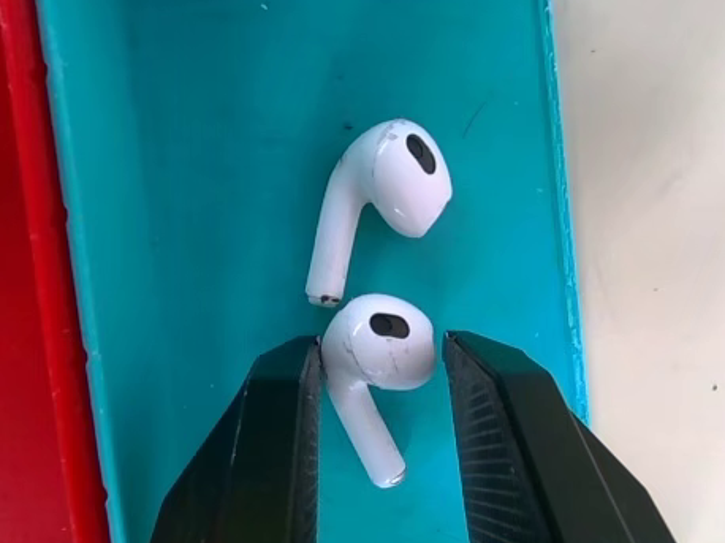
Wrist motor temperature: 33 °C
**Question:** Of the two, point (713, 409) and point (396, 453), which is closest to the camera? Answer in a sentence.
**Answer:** It looks like point (396, 453) is nearer.

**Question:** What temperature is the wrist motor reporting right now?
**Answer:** The wrist motor is reporting 33 °C.

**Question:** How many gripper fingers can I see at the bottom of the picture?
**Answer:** Two

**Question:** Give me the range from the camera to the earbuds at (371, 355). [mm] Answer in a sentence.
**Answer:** It's 96 millimeters away.

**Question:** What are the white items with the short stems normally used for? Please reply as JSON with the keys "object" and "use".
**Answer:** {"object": "wireless earbuds", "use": "listening to audio"}

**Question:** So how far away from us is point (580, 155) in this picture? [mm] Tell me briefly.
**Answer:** Somewhere near 126 millimeters.

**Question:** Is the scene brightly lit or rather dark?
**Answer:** Brightly lit

